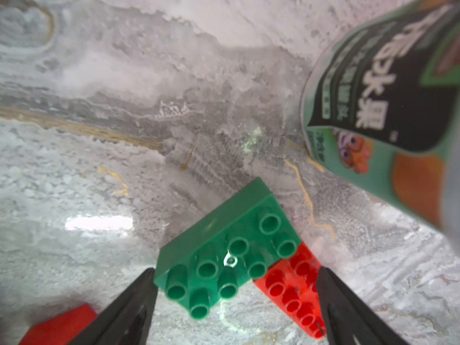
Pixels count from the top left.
(1) gripper to the red brick at pixel (290, 287): go left or go right?
(A) left
(B) right
Solution: B
(2) Break down the path from the hand to the green lego brick at pixel (228, 253) into its three gripper-frame parts. (in centimetres)
Solution: 0.4 cm left, 1.7 cm up and 0.0 cm back
(3) Find how much the red brick at pixel (290, 287) is above or below the end effector axis, per the wrist camera.
(A) 2.1 cm up
(B) 2.1 cm down
Solution: B
(4) How far does the hand need to go straight ahead to be even with the red brick at pixel (290, 287)?
(A) 1.1 cm
(B) 2.2 cm
Solution: A
